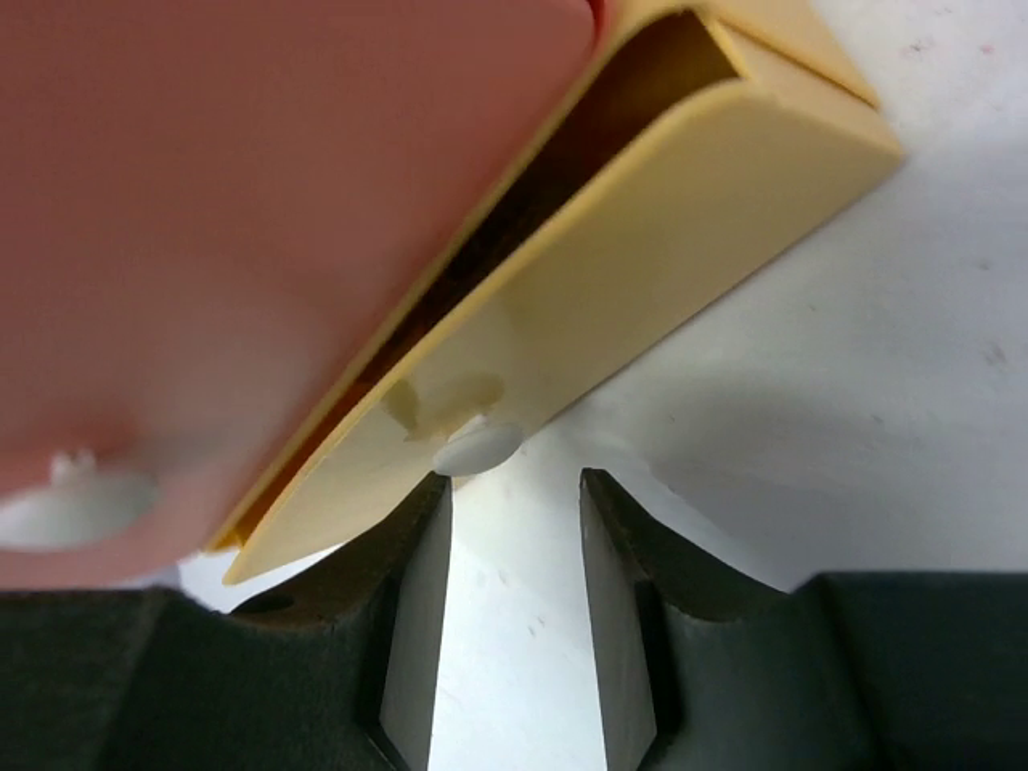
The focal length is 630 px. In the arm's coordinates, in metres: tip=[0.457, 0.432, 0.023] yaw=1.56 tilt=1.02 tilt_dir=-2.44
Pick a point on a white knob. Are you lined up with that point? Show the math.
White knob: pixel (477, 445)
Where the gripper would land, going straight down: (591, 466)
Gap right in the image: about 0.000 m
Gap up in the image: about 0.012 m
Image right, in the arm's axes = (cos(yaw), sin(yaw)) = (cos(1.56), sin(1.56)) = (0.011, 1.000)
Image up, in the arm's axes = (-sin(yaw), cos(yaw)) = (-1.000, 0.011)
Move = gap right * image right + gap up * image up = 0.000 * (0.011, 1.000) + 0.012 * (-1.000, 0.011) = (-0.012, 0.000) m
New position = tip + move = (0.457, 0.432) + (-0.012, 0.000) = (0.445, 0.432) m
Distance to move = sqrt((-0.012)^2 + 0.000^2) = 0.012 m
Lined up (within 0.02 m)? 0.012 < 0.02, so yes
